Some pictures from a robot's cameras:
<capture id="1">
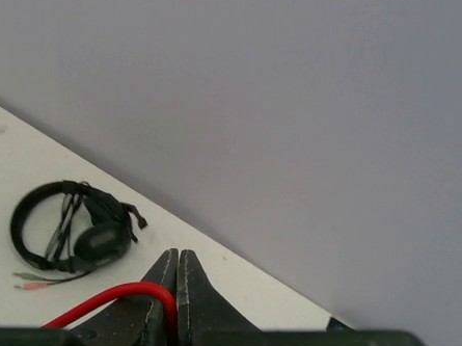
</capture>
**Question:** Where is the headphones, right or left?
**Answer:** left

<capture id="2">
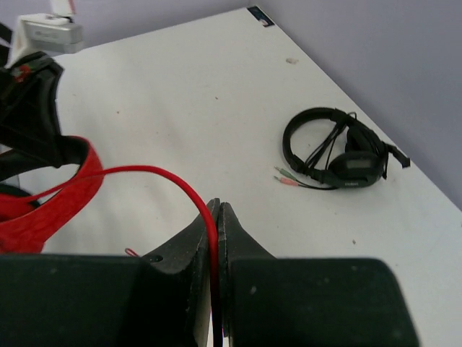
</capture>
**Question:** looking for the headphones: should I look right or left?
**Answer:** right

